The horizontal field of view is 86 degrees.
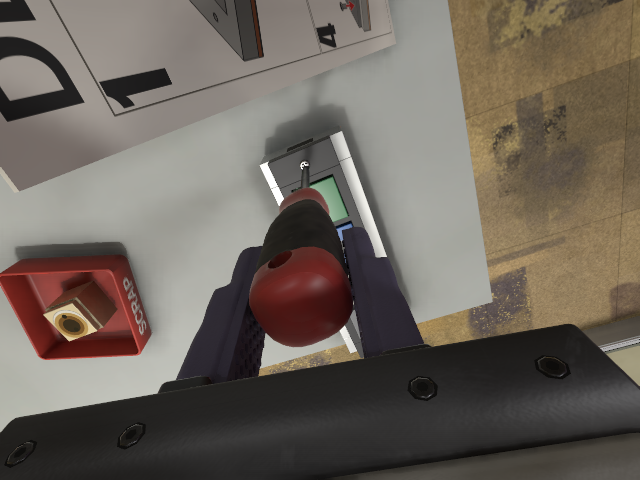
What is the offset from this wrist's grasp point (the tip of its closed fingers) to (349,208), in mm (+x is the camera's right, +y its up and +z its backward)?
(33, 36, -161)

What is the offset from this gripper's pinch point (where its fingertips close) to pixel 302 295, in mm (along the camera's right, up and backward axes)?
(1, -9, 53)

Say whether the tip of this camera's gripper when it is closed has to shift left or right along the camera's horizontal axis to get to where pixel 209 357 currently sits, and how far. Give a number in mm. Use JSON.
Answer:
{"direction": "left", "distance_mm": 23}

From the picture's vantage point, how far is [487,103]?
1.01m

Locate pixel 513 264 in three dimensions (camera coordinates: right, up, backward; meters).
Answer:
(0.718, -0.091, -1.267)

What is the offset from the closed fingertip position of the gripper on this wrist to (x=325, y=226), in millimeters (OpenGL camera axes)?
(8, 13, 20)

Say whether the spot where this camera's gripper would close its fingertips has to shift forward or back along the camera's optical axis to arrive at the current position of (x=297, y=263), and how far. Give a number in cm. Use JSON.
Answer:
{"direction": "back", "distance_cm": 5.0}

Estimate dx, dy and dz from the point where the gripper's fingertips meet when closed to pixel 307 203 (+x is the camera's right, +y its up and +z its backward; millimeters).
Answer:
(0, 24, -2)

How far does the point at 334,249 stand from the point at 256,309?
0.03 m

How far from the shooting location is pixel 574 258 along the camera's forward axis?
49.77 inches

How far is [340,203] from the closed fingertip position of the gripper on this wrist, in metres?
0.16

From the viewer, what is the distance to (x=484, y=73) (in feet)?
3.21

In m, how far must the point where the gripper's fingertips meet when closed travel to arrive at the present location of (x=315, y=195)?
0.04

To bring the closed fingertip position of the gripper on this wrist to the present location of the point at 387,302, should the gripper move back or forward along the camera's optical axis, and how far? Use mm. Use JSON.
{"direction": "back", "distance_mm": 56}

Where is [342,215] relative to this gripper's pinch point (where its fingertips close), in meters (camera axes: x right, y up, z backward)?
(0.027, 0.030, -0.161)

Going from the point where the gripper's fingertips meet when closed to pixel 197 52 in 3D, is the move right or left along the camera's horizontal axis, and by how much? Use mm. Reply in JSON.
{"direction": "left", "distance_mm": 37}

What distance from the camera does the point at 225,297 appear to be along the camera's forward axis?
0.379 ft

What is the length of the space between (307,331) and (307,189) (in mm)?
94

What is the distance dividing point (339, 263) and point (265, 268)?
0.02 m

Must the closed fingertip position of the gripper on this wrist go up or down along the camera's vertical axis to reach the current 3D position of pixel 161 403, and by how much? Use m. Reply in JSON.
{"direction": "down", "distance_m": 0.023}
